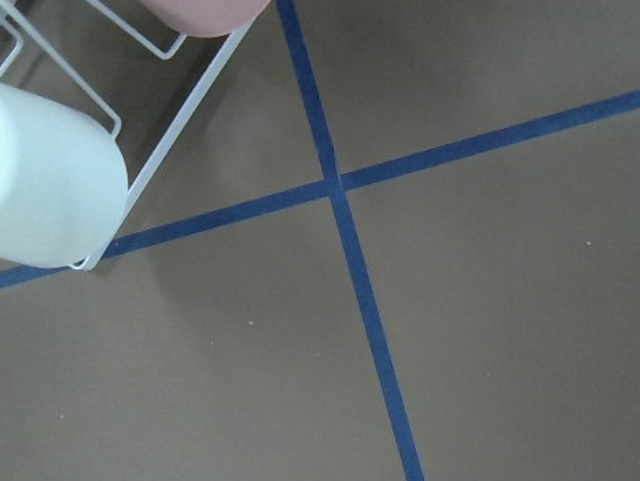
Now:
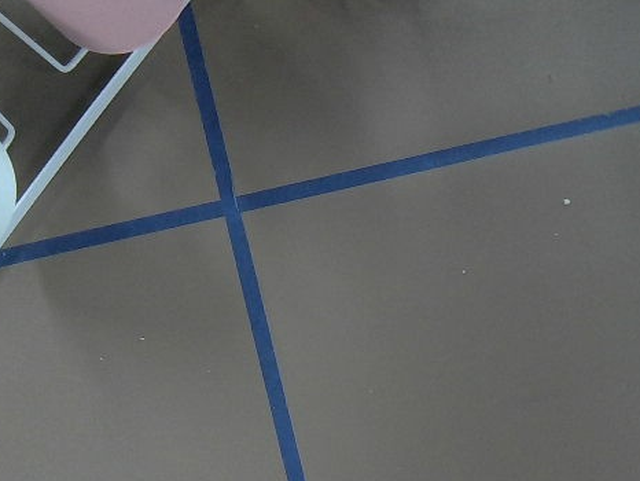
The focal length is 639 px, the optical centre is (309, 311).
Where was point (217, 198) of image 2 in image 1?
[321, 178]
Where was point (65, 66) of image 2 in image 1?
[165, 53]
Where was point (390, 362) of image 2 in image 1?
[507, 342]
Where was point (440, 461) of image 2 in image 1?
[564, 446]
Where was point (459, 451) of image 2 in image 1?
[585, 436]
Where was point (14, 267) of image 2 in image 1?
[126, 256]
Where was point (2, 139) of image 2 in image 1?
[110, 131]
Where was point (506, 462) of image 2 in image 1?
[638, 448]
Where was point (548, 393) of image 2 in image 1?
out of view
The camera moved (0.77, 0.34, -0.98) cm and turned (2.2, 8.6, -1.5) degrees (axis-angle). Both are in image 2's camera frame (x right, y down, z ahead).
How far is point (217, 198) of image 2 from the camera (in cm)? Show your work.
In image 1: (321, 178)
Lens distortion: small
Without the rotation = (321, 178) rotated by (-2.2, -8.6, 1.5) degrees = (228, 202)
Shift in x = 228 - 217 = 11 px
Pixels from centre = 228 - 309 = -81 px
Depth = (focal length * move right - pixels from centre * move ahead) / shift = (639 * 0.77 - (-81) * (-0.98)) / 11 = (492.03 - 79.38) / 11 = 412.65 / 11 = 37.5 cm
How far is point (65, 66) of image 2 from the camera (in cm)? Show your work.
In image 1: (165, 53)
Lens distortion: small
Without the rotation = (165, 53) rotated by (-2.2, -8.6, 1.5) degrees = (70, 65)
Shift in x = 70 - 65 = 5 px, too small to triangulate
Estimated depth: about 36.3 cm
